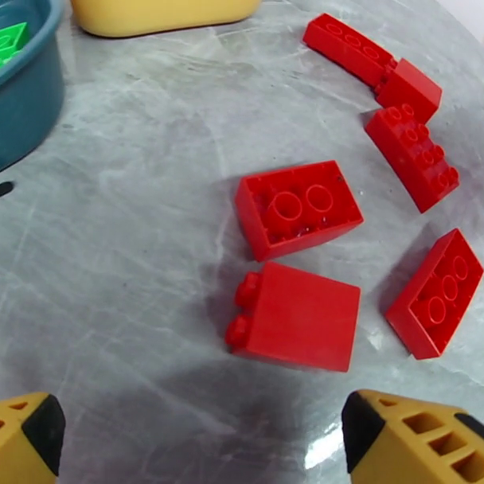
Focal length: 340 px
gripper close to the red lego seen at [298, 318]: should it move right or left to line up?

right

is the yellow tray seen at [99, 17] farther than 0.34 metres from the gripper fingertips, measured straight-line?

no

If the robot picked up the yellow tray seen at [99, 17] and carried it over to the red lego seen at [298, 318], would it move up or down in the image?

down

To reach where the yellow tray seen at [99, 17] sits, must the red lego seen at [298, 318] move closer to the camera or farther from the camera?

farther

